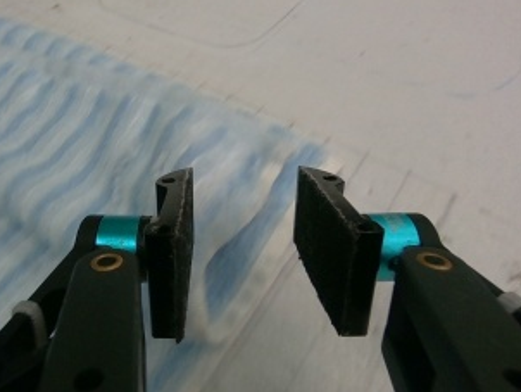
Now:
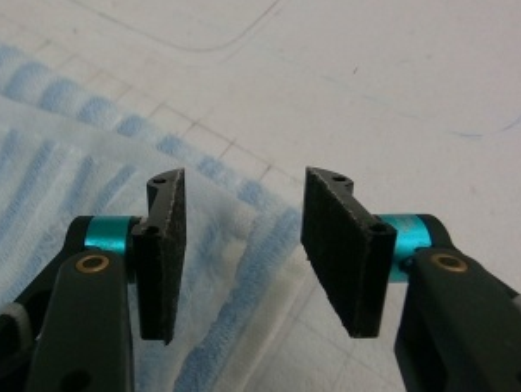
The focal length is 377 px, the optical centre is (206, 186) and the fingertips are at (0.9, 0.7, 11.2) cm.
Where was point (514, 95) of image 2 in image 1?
[504, 64]
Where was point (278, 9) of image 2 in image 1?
[295, 13]
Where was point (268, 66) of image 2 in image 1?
[288, 54]
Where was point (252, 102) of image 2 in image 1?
[275, 80]
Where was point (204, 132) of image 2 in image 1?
[236, 103]
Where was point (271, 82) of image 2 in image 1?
[291, 65]
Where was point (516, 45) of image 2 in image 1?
[504, 28]
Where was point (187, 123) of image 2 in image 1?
[222, 97]
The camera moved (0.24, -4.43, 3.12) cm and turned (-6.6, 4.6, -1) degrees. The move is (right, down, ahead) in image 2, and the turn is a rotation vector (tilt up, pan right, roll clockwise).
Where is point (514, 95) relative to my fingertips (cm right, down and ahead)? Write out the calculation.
In image 1: (504, 64)
Lens distortion: small
Corrected for the turn = (504, 64) rotated by (6.6, -4.6, 1) degrees = (471, 28)
Parallax in y = 28 - 95 = -67 px
Pixels from centre = 28 - 186 = -158 px
Depth = (focal length * move down - pixels from centre * move ahead) / parallax = (377 * (-4.43) - (-158) * 3.12) / (-67) = (-1670.11 - (-492.96)) / (-67) = -1177.15 / (-67) = 17.6 cm
Right of the camera ~ 14.6 cm
Down from the camera ~ -4.3 cm
From the fingertips = (right, down, depth) - fingertips = (14.6, -4.3, 17.6) - (0.9, 0.7, 11.2) = (13.7, -5.0, 6.4) cm
Would closing now pinch that exact spot? no
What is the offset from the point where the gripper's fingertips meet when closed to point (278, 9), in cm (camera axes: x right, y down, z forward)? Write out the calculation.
In image 1: (295, 13)
Lens distortion: small
Corrected for the turn = (295, 13) rotated by (6.6, -4.6, 1) degrees = (272, -38)
Parallax in y = -38 - 9 = -47 px
Pixels from centre = -38 - 186 = -224 px
Depth = (focal length * move down - pixels from centre * move ahead) / parallax = (377 * (-4.43) - (-224) * 3.12) / (-47) = (-1670.11 - (-698.88)) / (-47) = -971.23 / (-47) = 20.7 cm
Right of the camera = (x - centre x) * depth / focal length = (278 - 206) * 20.7 / 377 = 4.0 cm
Down from the camera = (y - centre y) * depth / focal length = (9 - 186) * 20.7 / 377 = -9.7 cm
From the fingertips = (right, down, depth) - fingertips = (4.0, -9.7, 20.7) - (0.9, 0.7, 11.2) = (3.1, -10.4, 9.5) cm
Would closing now pinch that exact spot? no
